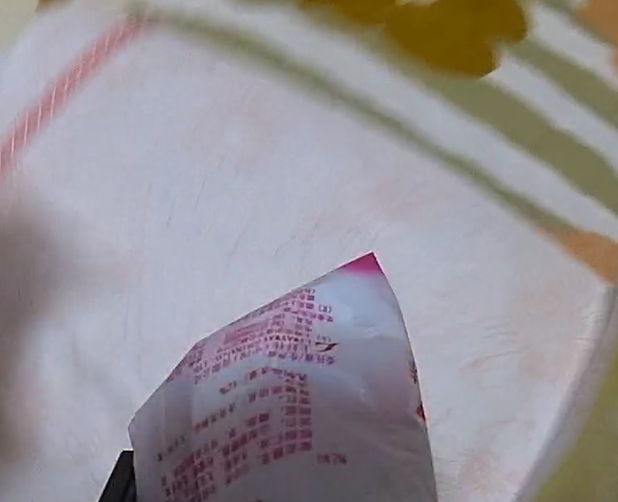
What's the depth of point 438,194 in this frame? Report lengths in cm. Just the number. 26.7
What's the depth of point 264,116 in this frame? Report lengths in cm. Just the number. 27.7
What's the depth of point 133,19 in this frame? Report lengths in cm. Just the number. 30.7
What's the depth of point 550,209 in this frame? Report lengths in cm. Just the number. 47.8
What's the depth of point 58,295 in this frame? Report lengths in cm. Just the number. 23.1
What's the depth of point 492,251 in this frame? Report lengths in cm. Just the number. 25.7
